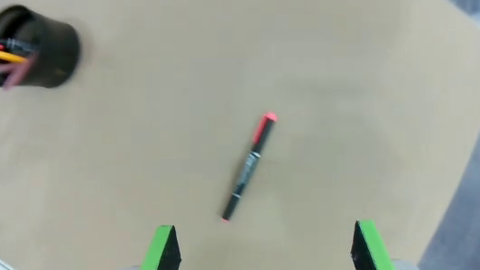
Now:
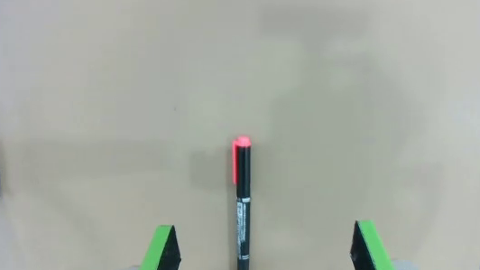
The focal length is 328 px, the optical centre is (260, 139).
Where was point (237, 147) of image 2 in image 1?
[266, 118]
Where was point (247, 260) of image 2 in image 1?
[239, 199]
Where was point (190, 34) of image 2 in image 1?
[266, 36]
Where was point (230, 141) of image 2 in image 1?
[262, 112]
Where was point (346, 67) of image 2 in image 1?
[351, 97]
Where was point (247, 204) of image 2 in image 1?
[257, 158]
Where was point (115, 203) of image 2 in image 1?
[164, 122]
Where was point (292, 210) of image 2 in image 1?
[282, 177]
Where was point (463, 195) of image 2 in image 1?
[402, 221]
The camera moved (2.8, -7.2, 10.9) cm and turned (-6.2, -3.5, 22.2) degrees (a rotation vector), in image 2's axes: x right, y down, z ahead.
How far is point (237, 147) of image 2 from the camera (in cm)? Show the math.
Match in image 1: (266, 118)
Lens distortion: small
Without the rotation = (266, 118) rotated by (6.2, 3.5, -22.2) degrees = (270, 78)
Shift in y = 78 - 147 = -69 px
Pixels from centre = 78 - 139 = -61 px
Depth = (focal length * move down - pixels from centre * move ahead) / shift = (328 * (-7.2) - (-61) * 10.9) / (-69) = (-2361.6 - (-664.9)) / (-69) = -1696.7 / (-69) = 24.6 cm
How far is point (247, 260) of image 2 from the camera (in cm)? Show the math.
Match in image 1: (239, 199)
Lens distortion: too large to triangulate
Depth: about 26.3 cm
